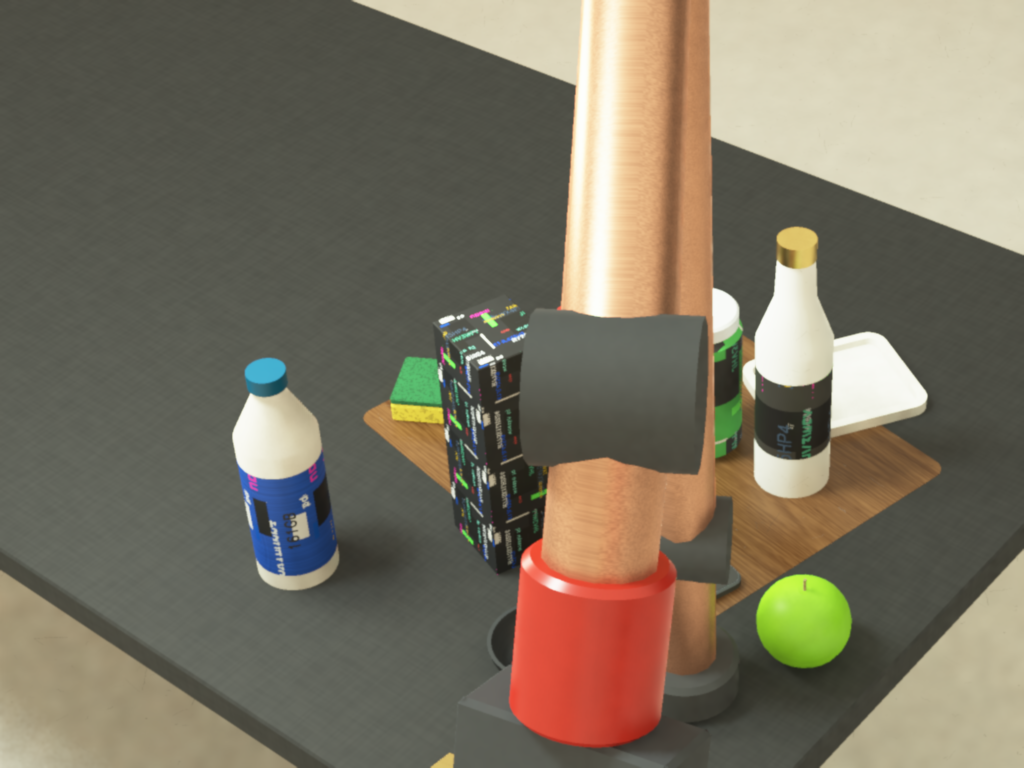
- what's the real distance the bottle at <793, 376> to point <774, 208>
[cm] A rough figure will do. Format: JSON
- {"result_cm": 43}
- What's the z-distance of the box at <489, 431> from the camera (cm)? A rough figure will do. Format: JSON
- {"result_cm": 155}
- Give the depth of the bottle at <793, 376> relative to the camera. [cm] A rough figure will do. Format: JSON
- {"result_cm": 161}
